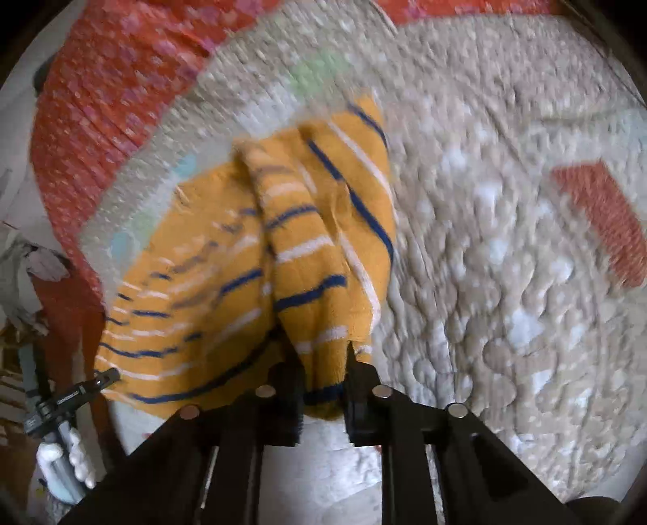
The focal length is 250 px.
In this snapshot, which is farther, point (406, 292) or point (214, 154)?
point (214, 154)

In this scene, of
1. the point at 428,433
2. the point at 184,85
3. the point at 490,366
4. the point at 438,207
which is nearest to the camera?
the point at 428,433

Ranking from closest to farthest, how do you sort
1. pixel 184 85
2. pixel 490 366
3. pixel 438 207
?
pixel 490 366 → pixel 438 207 → pixel 184 85

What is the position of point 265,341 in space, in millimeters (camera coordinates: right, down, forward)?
(-32, 40, 145)

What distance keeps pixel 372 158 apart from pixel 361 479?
226mm

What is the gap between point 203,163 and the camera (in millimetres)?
355

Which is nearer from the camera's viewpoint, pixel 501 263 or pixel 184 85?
pixel 501 263

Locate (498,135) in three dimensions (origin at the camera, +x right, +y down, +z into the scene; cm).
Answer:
(12.6, -9.9, 11.8)

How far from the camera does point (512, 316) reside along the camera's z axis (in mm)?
96

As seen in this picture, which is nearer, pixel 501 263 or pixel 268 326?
pixel 501 263

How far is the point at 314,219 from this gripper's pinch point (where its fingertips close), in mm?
68

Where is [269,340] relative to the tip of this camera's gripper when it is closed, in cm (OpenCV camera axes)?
(-3.1, 0.2, 1.5)

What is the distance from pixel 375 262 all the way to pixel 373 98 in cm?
16.3

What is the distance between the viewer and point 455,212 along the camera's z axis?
0.124 metres

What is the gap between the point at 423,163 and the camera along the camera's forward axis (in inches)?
5.52

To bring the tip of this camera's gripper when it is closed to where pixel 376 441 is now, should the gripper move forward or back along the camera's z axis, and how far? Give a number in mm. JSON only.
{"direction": "back", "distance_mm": 63}

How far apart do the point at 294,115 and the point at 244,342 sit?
25.4 cm

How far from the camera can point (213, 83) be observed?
0.266m

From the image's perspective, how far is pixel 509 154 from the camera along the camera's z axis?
0.367 feet

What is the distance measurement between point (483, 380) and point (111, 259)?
767 mm

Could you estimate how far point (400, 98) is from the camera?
16.6cm

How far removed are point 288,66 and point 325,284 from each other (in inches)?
12.85

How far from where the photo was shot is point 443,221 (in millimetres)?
126

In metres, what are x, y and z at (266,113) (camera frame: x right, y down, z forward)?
(-0.073, -0.229, 0.288)

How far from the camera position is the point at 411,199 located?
0.140 metres

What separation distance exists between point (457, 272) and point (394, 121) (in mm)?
129

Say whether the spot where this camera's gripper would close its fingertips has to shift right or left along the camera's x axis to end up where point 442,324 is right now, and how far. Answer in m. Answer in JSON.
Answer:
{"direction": "right", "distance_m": 0.065}
